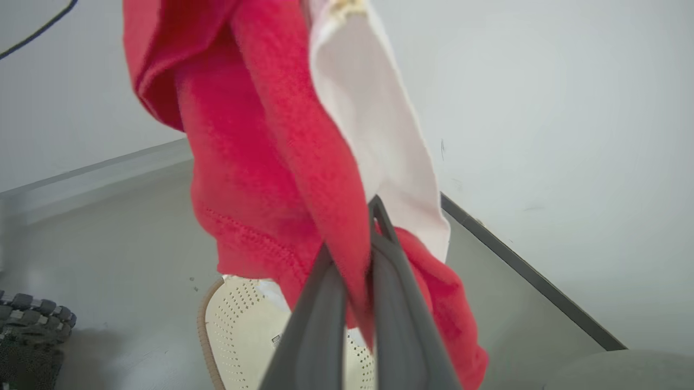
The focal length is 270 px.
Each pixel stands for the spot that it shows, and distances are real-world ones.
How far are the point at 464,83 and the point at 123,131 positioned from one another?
0.891 m

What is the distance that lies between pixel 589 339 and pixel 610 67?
0.564 meters

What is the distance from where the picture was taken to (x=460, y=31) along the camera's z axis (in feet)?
2.030

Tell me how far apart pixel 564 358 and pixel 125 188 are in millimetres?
1177

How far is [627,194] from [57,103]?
1164 mm

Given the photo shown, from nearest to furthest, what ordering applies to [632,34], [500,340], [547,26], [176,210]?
[632,34], [547,26], [500,340], [176,210]

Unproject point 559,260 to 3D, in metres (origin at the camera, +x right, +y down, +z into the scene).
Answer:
(0.467, 0.149, 0.583)

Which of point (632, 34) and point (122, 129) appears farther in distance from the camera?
point (122, 129)

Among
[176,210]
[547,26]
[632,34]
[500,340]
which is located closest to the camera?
[632,34]

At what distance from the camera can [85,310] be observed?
0.504m

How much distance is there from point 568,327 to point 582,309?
68 millimetres

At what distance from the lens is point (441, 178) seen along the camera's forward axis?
0.794 metres

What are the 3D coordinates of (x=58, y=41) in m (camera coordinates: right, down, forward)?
(-0.594, -0.311, 0.514)

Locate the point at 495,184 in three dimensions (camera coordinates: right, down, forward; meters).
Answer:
(0.363, -0.020, 0.660)

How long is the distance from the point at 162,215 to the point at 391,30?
0.810 metres

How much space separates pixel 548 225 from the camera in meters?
0.582

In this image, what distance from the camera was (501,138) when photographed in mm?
612

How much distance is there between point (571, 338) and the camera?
0.605 metres

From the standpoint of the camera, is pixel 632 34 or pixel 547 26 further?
pixel 547 26

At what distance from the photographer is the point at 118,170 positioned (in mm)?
772

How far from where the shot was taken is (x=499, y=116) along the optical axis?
0.605 metres

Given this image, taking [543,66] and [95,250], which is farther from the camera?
[95,250]

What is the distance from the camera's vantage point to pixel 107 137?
699 mm
